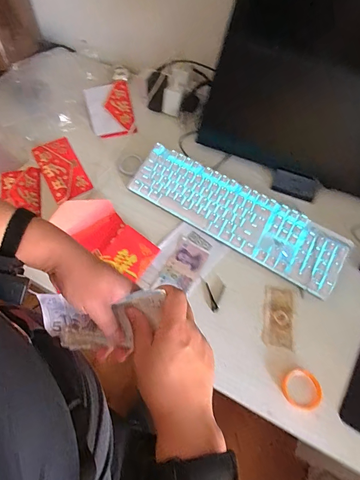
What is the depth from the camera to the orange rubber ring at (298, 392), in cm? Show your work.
Edge pixels: (301, 368), (301, 409)
True size across the line of sight ≈ 6.6 cm
Size in the image = 409 - 368 = 41 px
Focal length ≈ 320 px
Distance from the camera = focal length * true size / size in the image = 320 * 6.6 / 41 = 51.5 cm
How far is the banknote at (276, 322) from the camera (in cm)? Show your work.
Edge pixels: (279, 287), (277, 348)
True size across the line of sight ≈ 10.8 cm
Size in the image = sqrt((279 - 277)^2 + (348 - 287)^2) = 61 px
Distance from the camera = focal length * true size / size in the image = 320 * 10.8 / 61 = 56.7 cm
